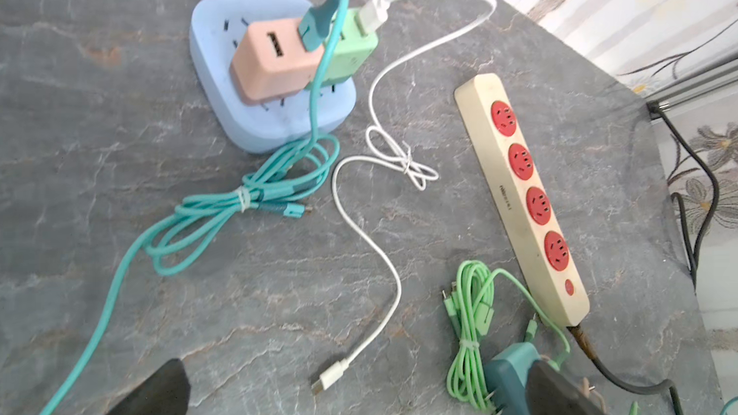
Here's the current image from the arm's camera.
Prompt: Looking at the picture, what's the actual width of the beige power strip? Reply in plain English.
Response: I'd estimate 0.051 meters.

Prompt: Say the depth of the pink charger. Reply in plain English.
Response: Depth: 0.165 meters.

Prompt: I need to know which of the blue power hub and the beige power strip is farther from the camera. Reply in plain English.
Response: The beige power strip is deeper.

